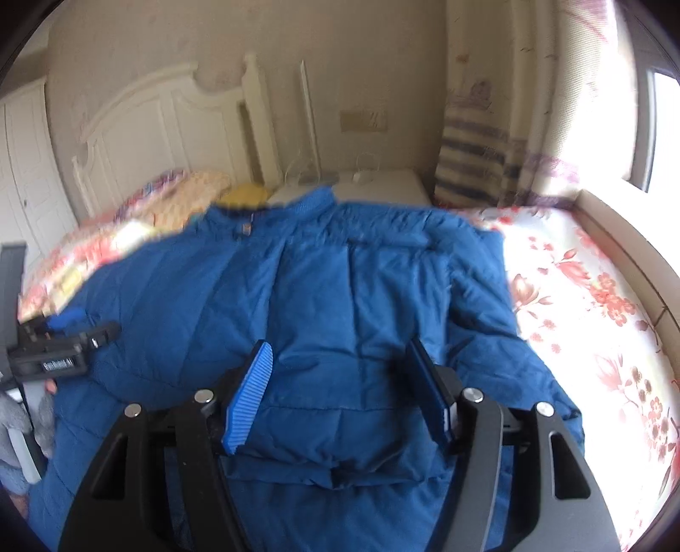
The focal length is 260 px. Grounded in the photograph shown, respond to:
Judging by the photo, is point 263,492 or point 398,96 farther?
point 398,96

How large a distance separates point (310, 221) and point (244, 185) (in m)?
0.818

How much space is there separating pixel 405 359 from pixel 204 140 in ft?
3.734

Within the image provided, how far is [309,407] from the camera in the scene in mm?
97

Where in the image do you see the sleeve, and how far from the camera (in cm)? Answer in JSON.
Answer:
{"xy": [489, 298], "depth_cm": 14.6}

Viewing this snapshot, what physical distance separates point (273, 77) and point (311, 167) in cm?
39.8

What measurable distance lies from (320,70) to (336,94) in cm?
11.2

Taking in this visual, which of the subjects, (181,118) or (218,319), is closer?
(218,319)

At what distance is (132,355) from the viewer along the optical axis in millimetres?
129

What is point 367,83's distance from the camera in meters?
0.729

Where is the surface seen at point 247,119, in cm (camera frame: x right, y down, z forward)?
(-35.0, -60.8, 82.3)

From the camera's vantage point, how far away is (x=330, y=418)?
94 millimetres

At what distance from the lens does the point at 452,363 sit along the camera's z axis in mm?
120

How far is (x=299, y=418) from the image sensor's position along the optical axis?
0.095 meters

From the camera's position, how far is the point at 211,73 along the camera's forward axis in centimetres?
70.9

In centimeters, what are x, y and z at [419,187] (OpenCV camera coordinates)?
(25.4, -29.2, 77.0)

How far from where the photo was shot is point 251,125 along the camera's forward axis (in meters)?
0.827

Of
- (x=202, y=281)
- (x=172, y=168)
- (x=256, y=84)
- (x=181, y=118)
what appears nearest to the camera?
(x=202, y=281)
